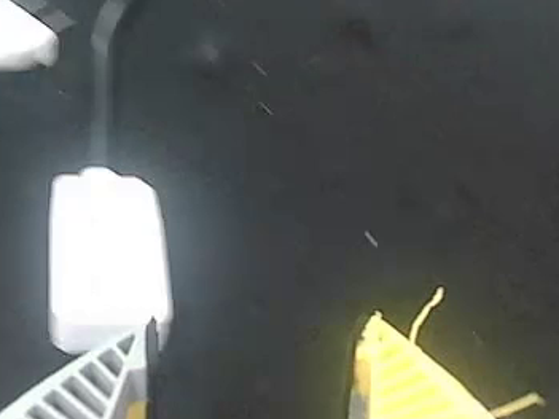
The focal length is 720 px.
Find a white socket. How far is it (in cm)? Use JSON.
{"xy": [104, 257], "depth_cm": 19.0}
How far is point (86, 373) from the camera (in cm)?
11.0
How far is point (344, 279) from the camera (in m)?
0.236
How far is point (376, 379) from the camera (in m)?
0.104
